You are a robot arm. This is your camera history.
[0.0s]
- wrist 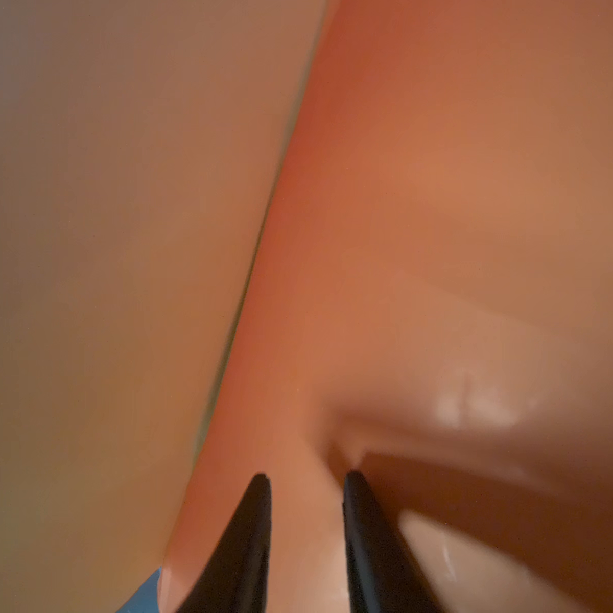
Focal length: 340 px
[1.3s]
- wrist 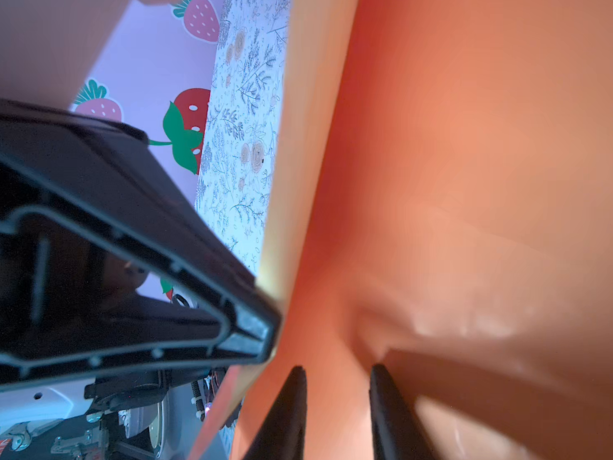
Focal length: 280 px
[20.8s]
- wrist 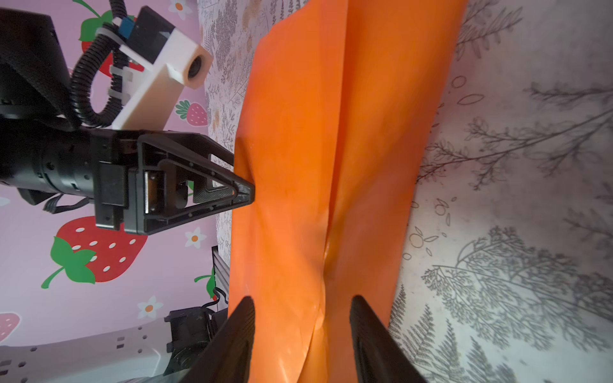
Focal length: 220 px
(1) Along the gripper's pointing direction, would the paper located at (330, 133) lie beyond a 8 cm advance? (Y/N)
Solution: N.
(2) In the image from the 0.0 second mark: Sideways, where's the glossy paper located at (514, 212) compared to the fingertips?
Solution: 4.1 cm to the right.
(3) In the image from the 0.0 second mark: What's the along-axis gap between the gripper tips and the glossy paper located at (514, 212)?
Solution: 0.7 cm.
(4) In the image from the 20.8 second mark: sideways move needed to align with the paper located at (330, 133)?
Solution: 1.3 cm to the right.
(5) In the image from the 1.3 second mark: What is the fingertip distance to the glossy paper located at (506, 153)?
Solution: 8.2 cm.
